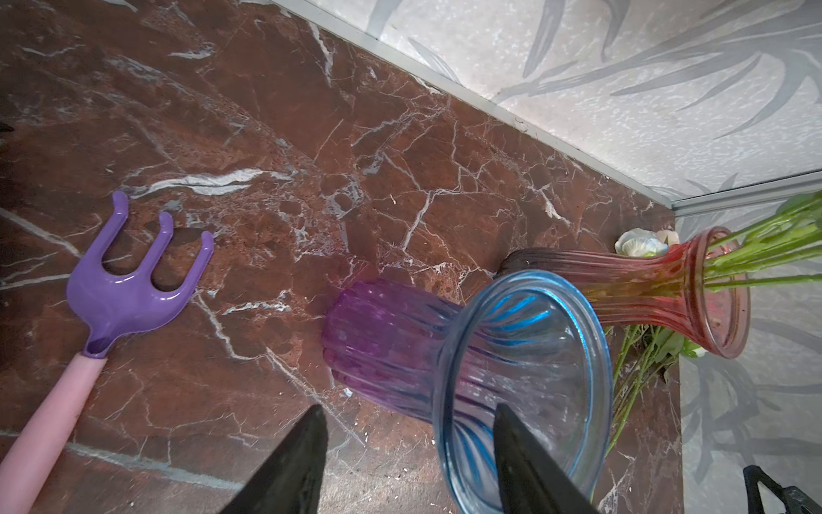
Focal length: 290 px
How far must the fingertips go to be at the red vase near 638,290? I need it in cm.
26.8cm

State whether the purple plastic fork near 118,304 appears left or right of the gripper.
left

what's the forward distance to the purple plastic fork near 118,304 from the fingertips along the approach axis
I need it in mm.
116mm

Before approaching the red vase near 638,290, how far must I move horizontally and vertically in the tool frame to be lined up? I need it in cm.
right: 20.9cm / down: 5.6cm

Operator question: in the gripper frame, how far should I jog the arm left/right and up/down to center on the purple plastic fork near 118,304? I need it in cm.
left: 21.9cm / down: 4.0cm

